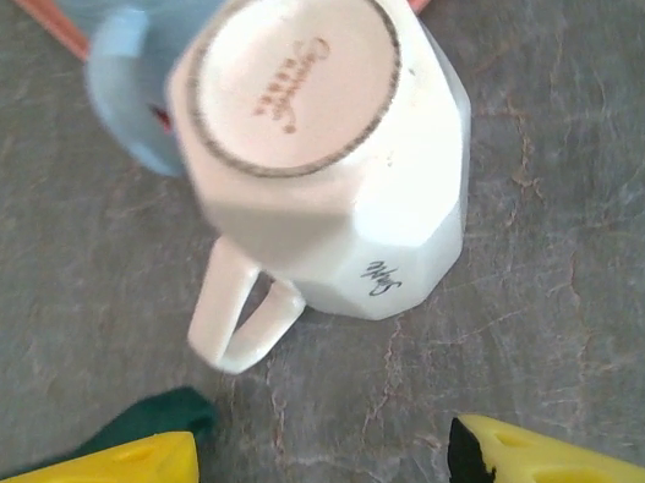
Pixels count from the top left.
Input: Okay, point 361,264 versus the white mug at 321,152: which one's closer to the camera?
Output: white mug at 321,152
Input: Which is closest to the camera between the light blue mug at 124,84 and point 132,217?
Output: light blue mug at 124,84
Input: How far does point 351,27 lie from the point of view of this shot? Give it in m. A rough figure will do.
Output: 0.10
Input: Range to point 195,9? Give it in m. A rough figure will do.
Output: 0.17
